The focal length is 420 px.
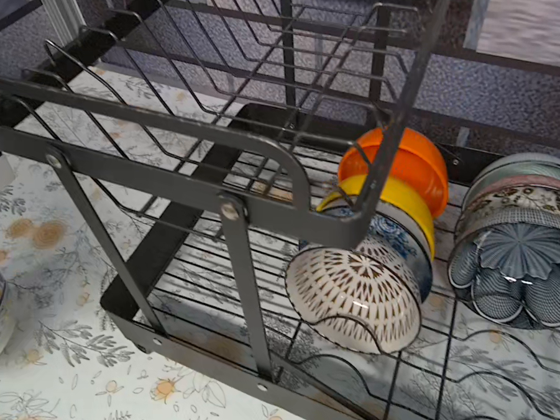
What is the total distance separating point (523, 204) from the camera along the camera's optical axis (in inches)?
12.71

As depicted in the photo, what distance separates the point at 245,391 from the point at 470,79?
16.16 inches

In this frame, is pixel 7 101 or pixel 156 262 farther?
pixel 156 262

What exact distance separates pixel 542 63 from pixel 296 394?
1.360 ft

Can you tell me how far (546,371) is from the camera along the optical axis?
0.35 meters

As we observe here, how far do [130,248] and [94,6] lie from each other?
432 millimetres

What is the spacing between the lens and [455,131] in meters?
0.54

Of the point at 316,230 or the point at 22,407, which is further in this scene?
the point at 22,407

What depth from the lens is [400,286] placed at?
1.170 feet

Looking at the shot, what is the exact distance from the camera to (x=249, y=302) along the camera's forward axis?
225 mm

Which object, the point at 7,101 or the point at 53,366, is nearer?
the point at 7,101

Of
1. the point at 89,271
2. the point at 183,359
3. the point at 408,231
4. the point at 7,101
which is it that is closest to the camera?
the point at 7,101

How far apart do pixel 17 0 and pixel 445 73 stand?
2.100 feet

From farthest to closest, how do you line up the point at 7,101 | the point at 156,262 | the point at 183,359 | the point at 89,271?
the point at 89,271
the point at 156,262
the point at 183,359
the point at 7,101

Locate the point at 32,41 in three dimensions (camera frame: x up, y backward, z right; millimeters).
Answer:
(255, -694, -399)

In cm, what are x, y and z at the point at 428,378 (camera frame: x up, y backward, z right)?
(-13.6, -35.7, 13.0)

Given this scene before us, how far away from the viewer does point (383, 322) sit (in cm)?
36.6

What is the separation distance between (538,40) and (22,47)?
0.73 metres

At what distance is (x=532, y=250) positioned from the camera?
36.6 cm

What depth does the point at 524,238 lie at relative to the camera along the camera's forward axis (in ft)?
1.20

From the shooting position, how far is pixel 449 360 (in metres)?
0.36

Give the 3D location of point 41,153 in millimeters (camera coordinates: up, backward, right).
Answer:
(26, -209, -116)

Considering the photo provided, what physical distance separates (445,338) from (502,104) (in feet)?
0.92
